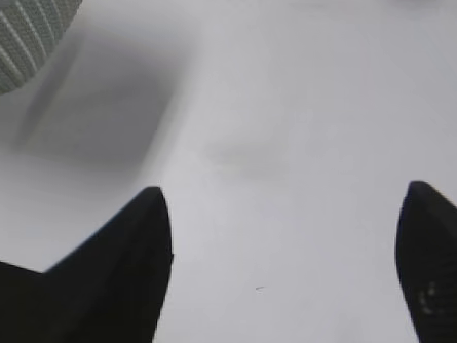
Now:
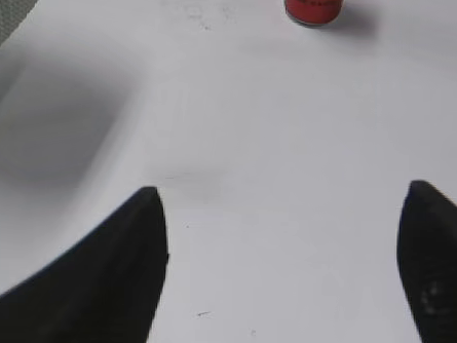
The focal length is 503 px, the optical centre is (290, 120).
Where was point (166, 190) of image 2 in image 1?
[223, 170]
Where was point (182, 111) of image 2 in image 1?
[235, 84]
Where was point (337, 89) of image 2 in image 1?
[394, 54]
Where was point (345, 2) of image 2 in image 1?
out of view
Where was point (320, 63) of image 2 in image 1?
[377, 22]
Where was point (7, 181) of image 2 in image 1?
[80, 161]
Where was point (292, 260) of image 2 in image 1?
[342, 242]
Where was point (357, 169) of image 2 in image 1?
[411, 147]
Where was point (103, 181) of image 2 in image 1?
[164, 161]
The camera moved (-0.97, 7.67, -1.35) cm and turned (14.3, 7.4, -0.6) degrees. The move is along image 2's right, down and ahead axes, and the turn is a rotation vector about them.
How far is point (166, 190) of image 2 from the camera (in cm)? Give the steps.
In image 1: (223, 170)
Lens distortion: small
With the camera's turn undone = (223, 170) rotated by (-14.3, -7.4, 0.6) degrees = (148, 305)
Shift in y = 305 − 190 = 115 px
Pixels from centre = 305 − 120 = 185 px
Depth = (focal length × move down − pixels from centre × move ahead) ÷ shift = (503 × 7.67 − 185 × (-1.35)) ÷ 115 = (3858.01 − (-249.75)) ÷ 115 = 4107.76 ÷ 115 = 35.7 cm
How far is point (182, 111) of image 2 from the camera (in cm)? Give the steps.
In image 1: (235, 84)
Lens distortion: small
With the camera's turn undone = (235, 84) rotated by (-14.3, -7.4, 0.6) degrees = (166, 210)
Shift in y = 210 − 111 = 99 px
Pixels from centre = 210 − 120 = 90 px
Depth = (focal length × move down − pixels from centre × move ahead) ÷ shift = (503 × 7.67 − 90 × (-1.35)) ÷ 99 = (3858.01 − (-121.5)) ÷ 99 = 3979.51 ÷ 99 = 40.2 cm
